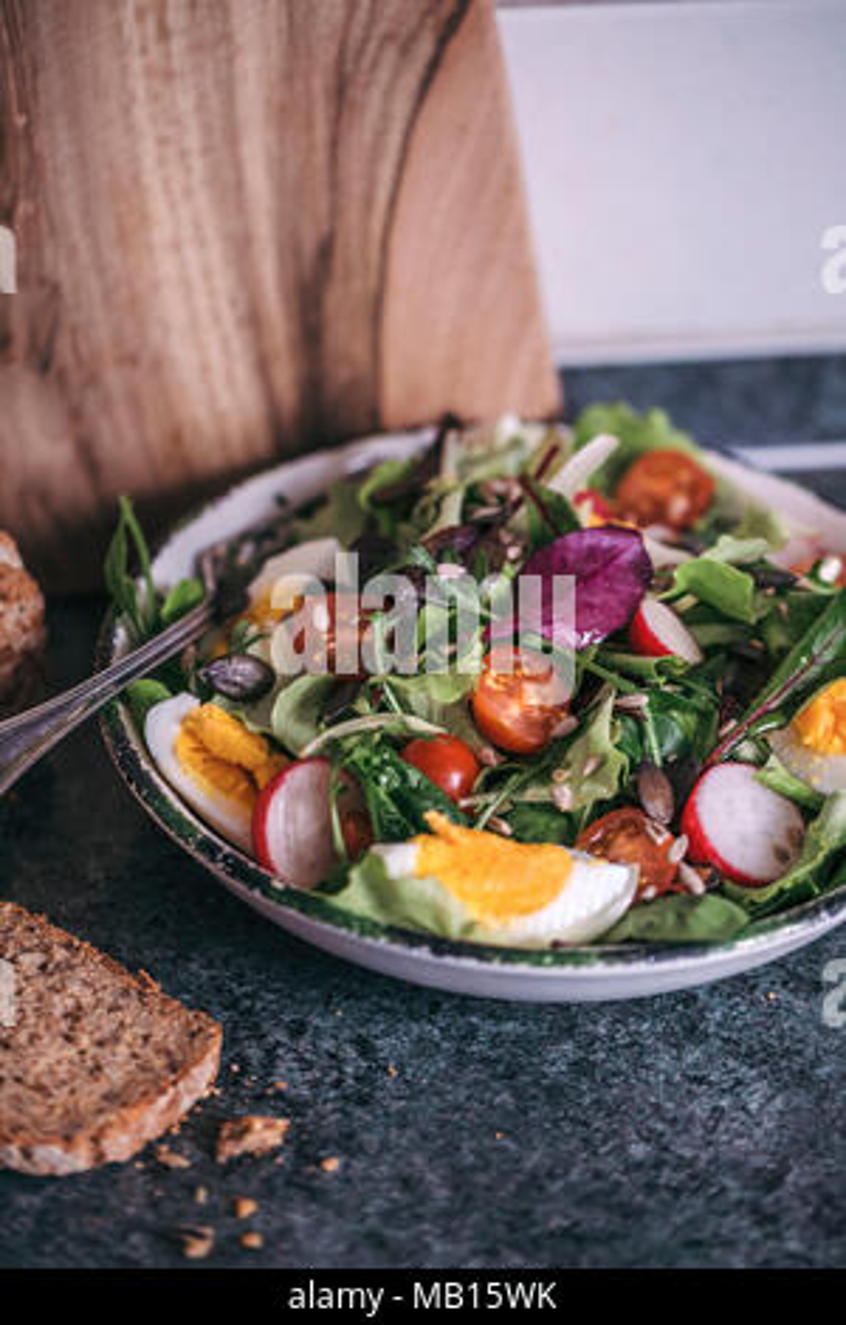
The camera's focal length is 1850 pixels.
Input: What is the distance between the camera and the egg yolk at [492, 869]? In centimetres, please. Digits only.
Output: 36.2
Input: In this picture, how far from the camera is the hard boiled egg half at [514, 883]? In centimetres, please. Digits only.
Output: 36.2
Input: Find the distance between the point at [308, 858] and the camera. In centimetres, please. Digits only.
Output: 37.8
